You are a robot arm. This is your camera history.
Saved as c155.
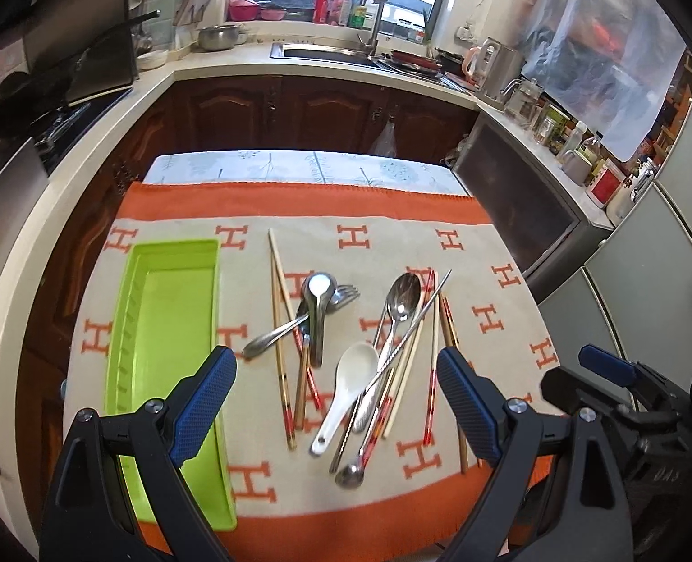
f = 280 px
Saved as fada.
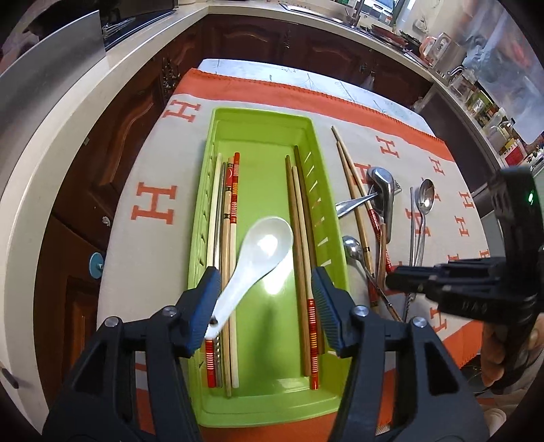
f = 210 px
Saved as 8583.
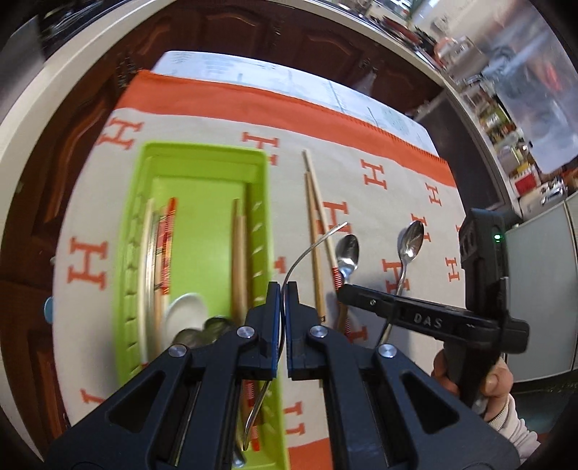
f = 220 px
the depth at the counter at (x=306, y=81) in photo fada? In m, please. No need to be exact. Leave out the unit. 0.39
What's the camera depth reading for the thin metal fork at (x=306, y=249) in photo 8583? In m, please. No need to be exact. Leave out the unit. 0.23
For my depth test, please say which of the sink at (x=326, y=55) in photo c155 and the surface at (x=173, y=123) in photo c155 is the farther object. sink at (x=326, y=55) in photo c155
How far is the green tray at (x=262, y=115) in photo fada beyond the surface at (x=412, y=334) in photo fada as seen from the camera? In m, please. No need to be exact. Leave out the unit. 0.17
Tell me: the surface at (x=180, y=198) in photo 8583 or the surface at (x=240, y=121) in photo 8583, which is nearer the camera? surface at (x=180, y=198) in photo 8583
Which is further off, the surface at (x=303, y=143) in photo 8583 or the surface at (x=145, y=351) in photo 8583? surface at (x=303, y=143) in photo 8583
